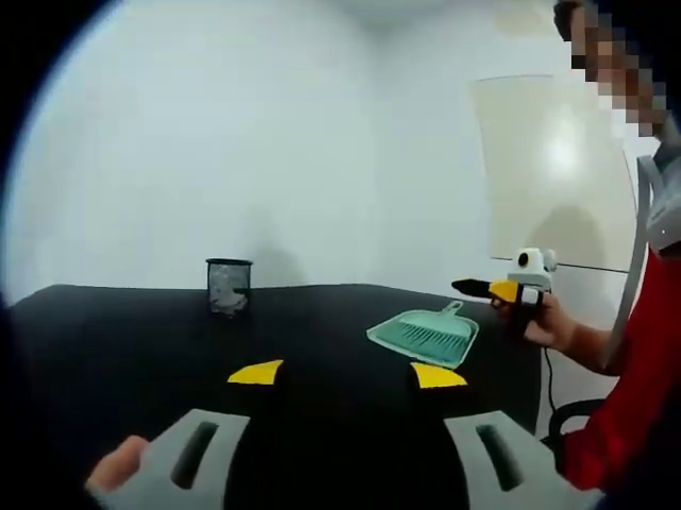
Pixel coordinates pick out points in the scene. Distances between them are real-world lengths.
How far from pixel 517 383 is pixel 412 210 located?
0.76 metres

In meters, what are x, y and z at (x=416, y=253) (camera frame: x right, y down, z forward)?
(0.265, -0.033, 0.830)

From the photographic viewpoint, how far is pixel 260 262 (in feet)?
2.17

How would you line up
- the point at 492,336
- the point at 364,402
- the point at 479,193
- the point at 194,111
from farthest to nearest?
the point at 479,193 → the point at 194,111 → the point at 492,336 → the point at 364,402

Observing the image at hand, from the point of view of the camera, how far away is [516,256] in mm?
320

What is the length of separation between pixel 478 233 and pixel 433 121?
1.656 feet

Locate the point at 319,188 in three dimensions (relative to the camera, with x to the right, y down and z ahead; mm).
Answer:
(-99, -267, 784)

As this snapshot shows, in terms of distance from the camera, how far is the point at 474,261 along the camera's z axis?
2.187ft

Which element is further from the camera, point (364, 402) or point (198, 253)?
point (198, 253)

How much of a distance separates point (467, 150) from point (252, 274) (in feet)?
2.82

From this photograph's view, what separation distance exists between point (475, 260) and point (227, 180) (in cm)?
81.7

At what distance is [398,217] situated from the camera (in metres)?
0.89

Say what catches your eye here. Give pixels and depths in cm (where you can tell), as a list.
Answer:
- black bench (127, 329)
- green dustpan (426, 337): 30.8 cm

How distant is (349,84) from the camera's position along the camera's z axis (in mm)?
808

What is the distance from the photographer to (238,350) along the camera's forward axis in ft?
0.75

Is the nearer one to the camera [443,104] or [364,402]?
[364,402]

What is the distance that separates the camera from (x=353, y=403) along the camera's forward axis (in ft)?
0.52

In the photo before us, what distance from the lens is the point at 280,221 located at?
695 millimetres
